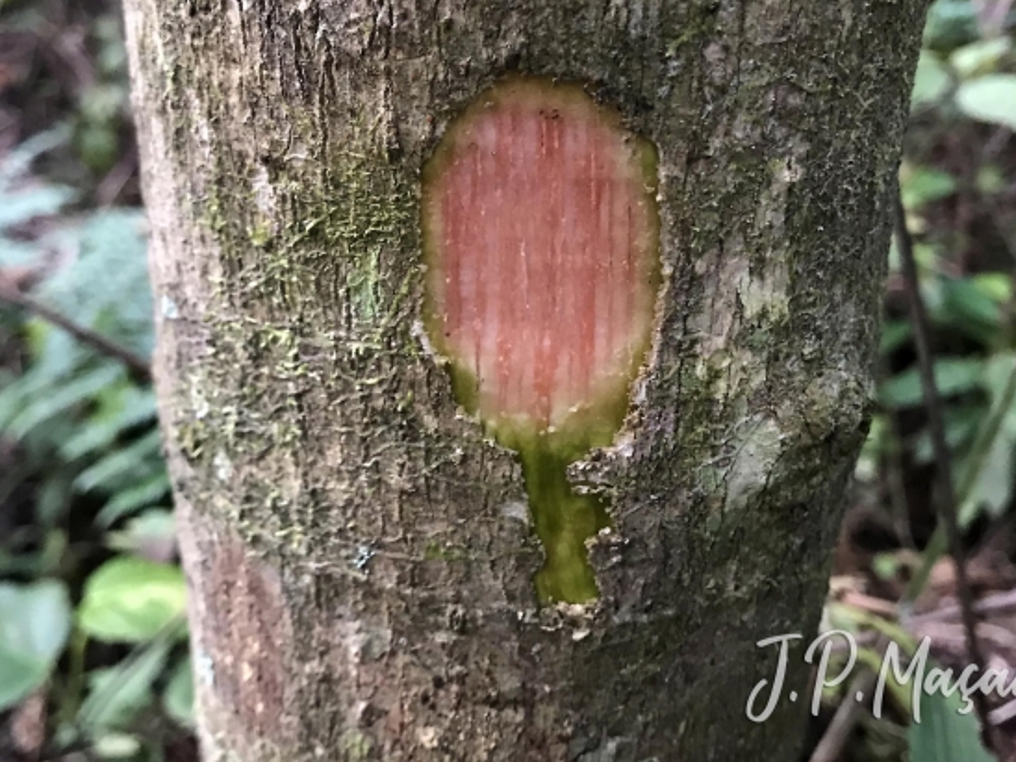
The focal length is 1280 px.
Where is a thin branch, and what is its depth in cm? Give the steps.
Position in the image: (939, 447)
Edges: (898, 191), (990, 744)
Size in the image = √((990 − 898)² + (744 − 191)²) = 561 px
Physical size ≈ 14.4 cm
Depth = focal length × physical size / size in the image = 1280 × 14.4 / 561 = 32.9 cm
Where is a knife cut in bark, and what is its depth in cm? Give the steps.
Position in the image: (542, 288)
Edges: (527, 76), (564, 599)
Size in the image = √((564 − 527)² + (599 − 76)²) = 524 px
Physical size ≈ 8.1 cm
Depth = focal length × physical size / size in the image = 1280 × 8.1 / 524 = 19.8 cm
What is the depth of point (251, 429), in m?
0.219
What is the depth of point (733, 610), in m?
0.225
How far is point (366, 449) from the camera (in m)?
0.209
